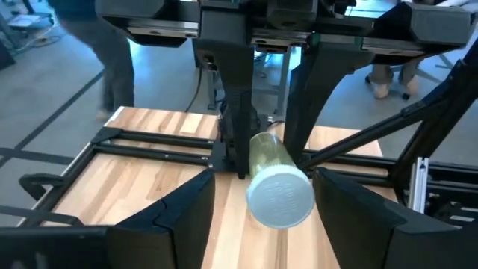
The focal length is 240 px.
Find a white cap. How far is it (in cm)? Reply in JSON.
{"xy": [279, 193], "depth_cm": 9.9}
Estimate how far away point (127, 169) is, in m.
0.581
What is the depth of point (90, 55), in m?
2.851
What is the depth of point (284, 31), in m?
0.134
